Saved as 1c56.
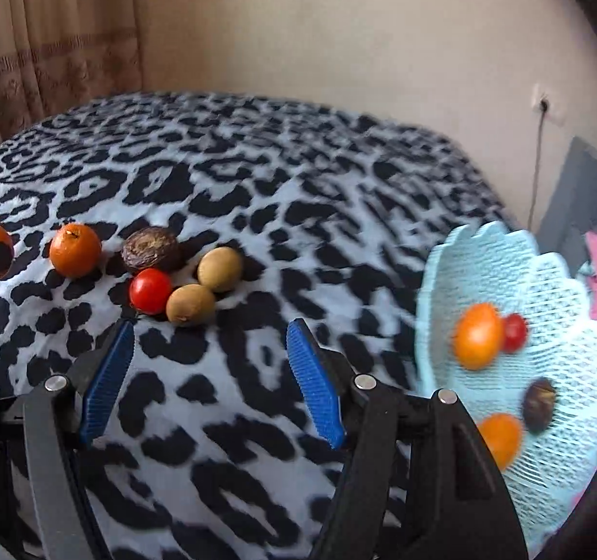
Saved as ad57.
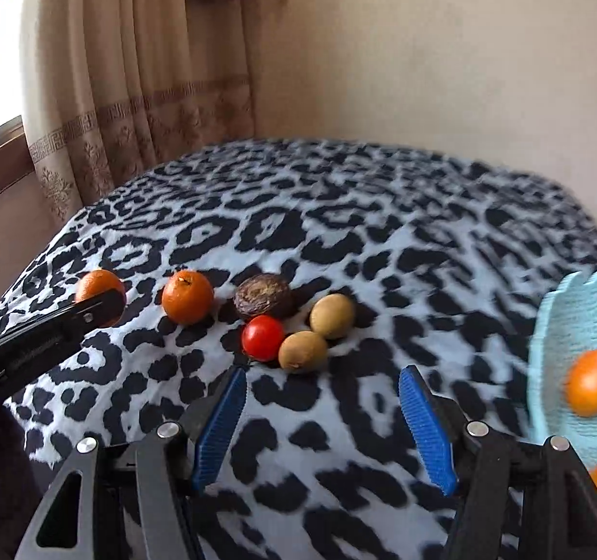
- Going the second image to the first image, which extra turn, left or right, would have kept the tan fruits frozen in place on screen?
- left
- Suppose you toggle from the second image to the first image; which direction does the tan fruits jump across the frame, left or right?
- left
